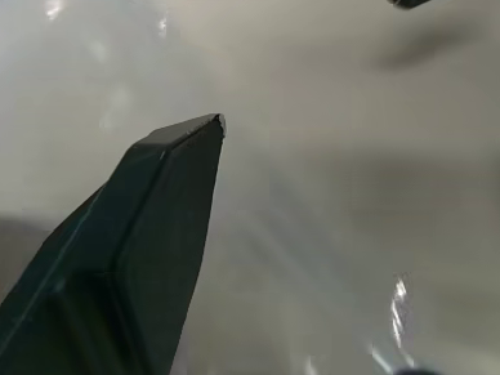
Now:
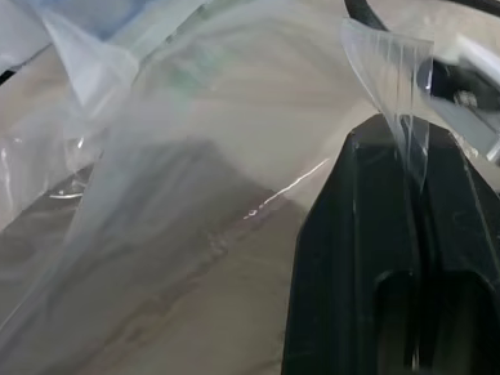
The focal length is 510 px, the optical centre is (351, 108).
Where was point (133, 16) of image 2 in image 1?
out of view
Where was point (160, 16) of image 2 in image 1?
out of view
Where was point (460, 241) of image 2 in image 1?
on the gripper
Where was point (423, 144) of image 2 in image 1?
on the gripper
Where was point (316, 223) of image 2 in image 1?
on the gripper
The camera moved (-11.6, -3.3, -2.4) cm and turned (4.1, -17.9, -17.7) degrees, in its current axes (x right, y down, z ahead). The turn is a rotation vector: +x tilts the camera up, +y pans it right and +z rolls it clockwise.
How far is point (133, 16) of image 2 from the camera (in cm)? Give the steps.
In image 1: out of view, so can't triangulate
Depth by eye: about 33.4 cm
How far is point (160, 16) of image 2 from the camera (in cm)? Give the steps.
In image 1: out of view, so can't triangulate
Depth by eye: about 34.0 cm
